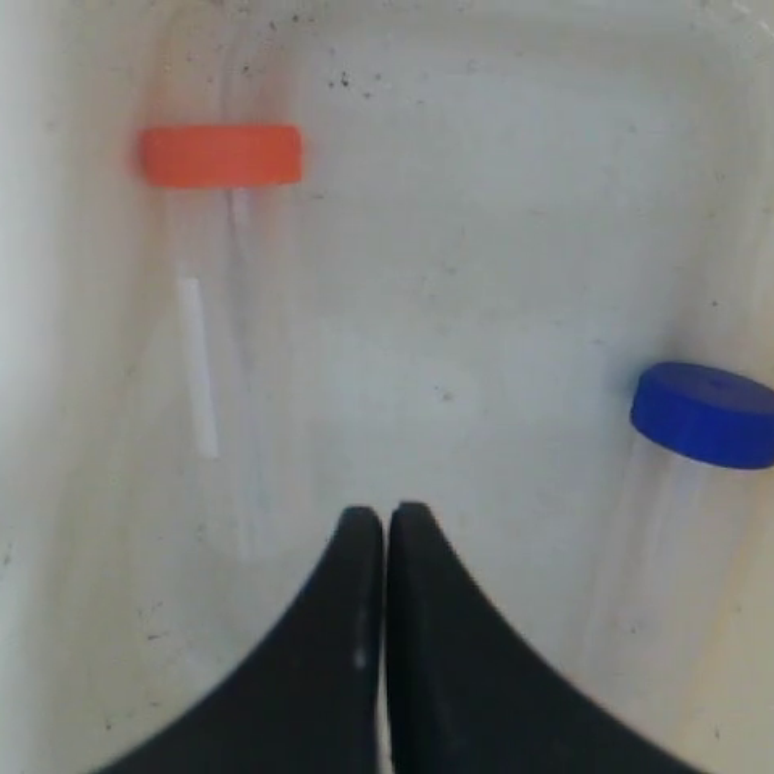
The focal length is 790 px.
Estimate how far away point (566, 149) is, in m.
0.194
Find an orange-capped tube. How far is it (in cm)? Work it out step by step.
Location: (221, 158)
Endpoints: (139, 158), (302, 155)
Span in the image = √((302 - 139)² + (158 - 155)²) = 163 px
Real span ≈ 3.7 cm
Depth = focal length × real span / span in the image = 790 × 3.7 / 163 = 17.9 cm
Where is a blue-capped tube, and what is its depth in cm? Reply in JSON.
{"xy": [708, 413], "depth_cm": 17.9}
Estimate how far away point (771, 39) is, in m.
0.182
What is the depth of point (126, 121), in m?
0.177
